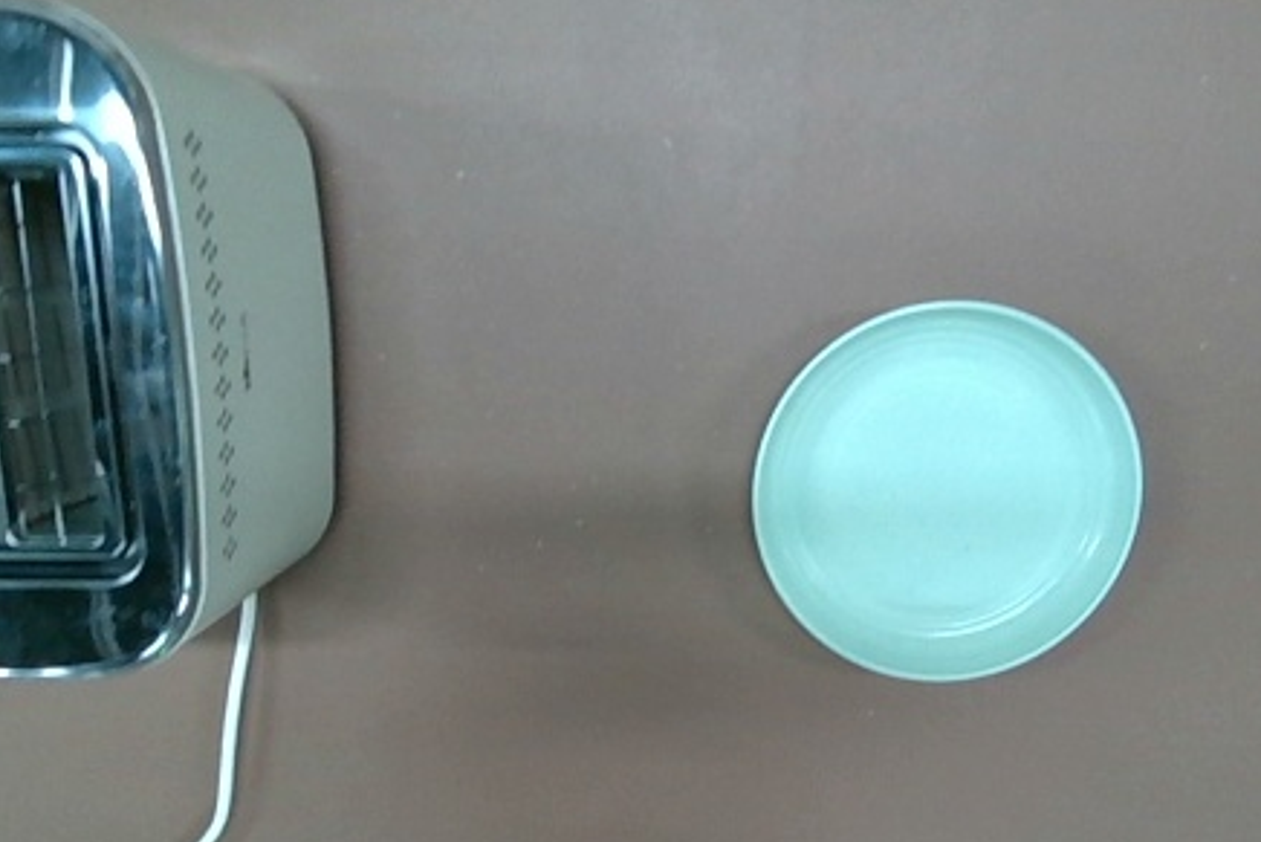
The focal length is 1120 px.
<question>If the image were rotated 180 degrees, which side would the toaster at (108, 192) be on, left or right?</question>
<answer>right</answer>
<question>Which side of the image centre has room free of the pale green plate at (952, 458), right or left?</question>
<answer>left</answer>
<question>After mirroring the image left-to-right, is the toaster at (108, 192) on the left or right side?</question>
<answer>right</answer>
